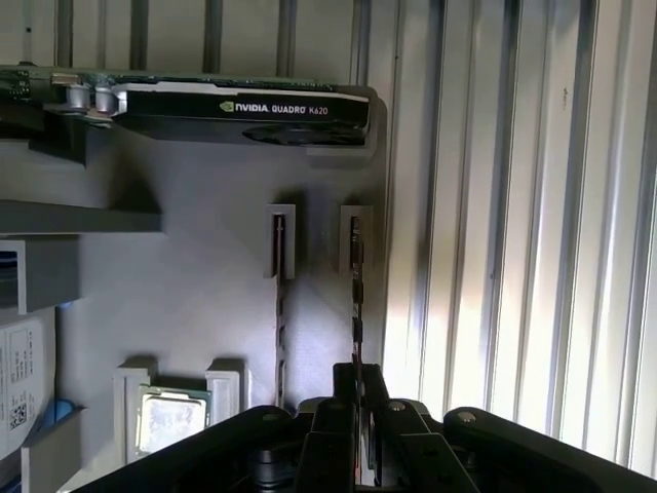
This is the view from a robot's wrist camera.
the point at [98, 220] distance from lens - 159mm
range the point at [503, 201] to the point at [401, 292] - 73mm
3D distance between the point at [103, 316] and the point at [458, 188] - 200mm
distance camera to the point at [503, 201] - 216mm
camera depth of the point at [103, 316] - 213mm
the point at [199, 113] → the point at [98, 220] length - 63mm
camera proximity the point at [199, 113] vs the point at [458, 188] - The point at [199, 113]
